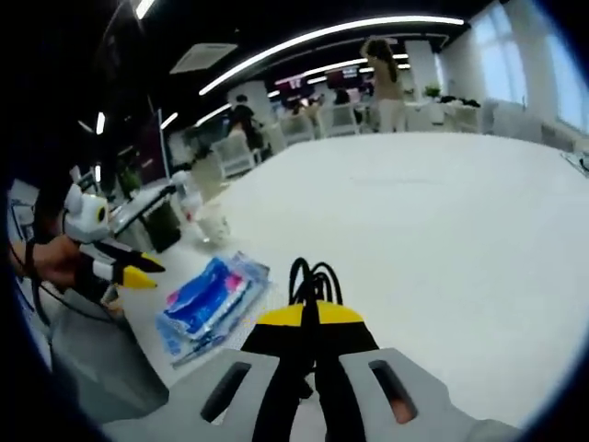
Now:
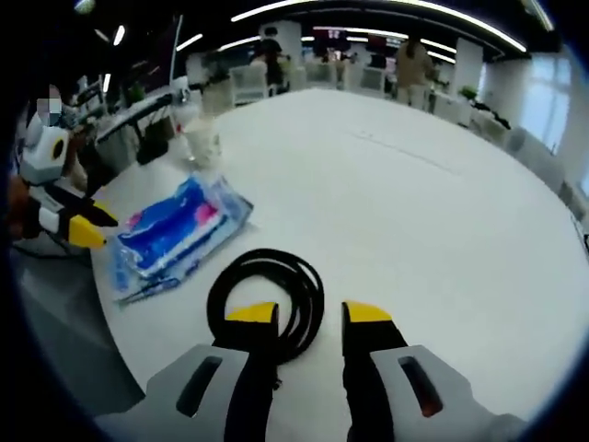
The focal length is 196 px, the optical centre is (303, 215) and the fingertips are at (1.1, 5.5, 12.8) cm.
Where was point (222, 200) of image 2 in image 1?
[244, 269]
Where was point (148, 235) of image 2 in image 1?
[190, 307]
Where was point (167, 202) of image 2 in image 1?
[198, 279]
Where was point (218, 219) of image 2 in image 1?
[245, 284]
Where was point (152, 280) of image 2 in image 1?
[201, 341]
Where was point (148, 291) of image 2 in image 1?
[199, 350]
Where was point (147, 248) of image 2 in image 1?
[192, 317]
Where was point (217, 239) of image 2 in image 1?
[248, 299]
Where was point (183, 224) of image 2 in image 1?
[217, 294]
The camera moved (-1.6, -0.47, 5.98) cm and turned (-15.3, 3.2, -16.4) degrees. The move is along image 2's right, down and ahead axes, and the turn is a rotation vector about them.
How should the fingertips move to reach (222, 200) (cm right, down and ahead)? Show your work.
Match in image 1: (244, 269)
Lens distortion: small
Without the rotation = (244, 269) rotated by (15.3, -3.2, 16.4) degrees = (228, 196)
Disparity in x = 228 - 222 = 6 px, too small to triangulate
Depth by eye ≈ 22.7 cm
Right of the camera ≈ -10.0 cm
Down from the camera ≈ -1.9 cm
From the fingertips = (right, down, depth) - fingertips = (-10.0, -1.9, 22.7) - (1.1, 5.5, 12.8) = (-11.1, -7.4, 9.9) cm
Between the fingers? no
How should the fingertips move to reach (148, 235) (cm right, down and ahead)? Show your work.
Match in image 1: (190, 307)
Lens distortion: too large to triangulate
Depth by eye ≈ 17.0 cm
Right of the camera ≈ -17.6 cm
Down from the camera ≈ 2.2 cm
From the fingertips = (right, down, depth) - fingertips = (-17.6, 2.2, 17.0) - (1.1, 5.5, 12.8) = (-18.7, -3.3, 4.2) cm
Between the fingers? no
